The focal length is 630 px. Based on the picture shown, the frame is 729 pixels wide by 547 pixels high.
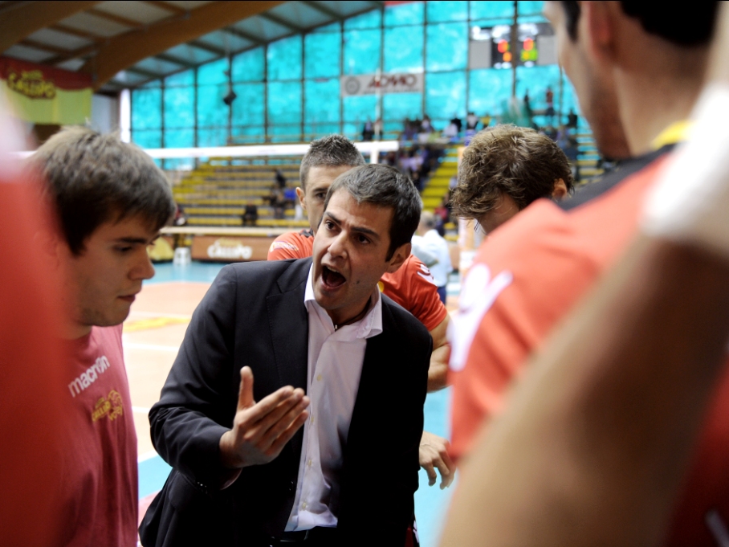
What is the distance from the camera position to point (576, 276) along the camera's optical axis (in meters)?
0.68

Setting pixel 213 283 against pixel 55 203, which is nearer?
pixel 55 203

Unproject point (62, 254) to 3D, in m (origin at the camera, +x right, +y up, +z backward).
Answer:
(-0.81, 0.05, -1.67)

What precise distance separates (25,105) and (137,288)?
80.2 ft

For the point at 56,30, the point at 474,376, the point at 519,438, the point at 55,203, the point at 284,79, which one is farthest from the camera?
the point at 284,79

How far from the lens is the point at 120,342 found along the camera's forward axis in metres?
2.26

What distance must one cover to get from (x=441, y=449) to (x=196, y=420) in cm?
110

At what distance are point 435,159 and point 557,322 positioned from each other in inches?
996

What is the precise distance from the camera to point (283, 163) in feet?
92.6

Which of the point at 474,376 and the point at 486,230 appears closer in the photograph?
the point at 474,376

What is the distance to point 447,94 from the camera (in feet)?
88.0

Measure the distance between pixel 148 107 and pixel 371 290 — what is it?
3104 cm

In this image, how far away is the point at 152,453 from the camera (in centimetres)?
528

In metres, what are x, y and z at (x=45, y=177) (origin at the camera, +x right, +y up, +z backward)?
(-0.78, 0.23, -1.54)

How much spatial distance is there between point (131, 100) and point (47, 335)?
33.4 metres

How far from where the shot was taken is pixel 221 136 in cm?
2984

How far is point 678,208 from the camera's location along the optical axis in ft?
1.29

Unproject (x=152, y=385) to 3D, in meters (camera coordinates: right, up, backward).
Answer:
(-2.35, -1.24, -6.98)

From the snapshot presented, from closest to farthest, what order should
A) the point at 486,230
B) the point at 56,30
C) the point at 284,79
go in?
1. the point at 486,230
2. the point at 56,30
3. the point at 284,79

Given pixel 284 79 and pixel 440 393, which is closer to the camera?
pixel 440 393

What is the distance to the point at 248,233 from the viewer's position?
818 inches

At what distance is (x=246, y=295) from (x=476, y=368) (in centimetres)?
166

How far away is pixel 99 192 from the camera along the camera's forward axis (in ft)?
5.26
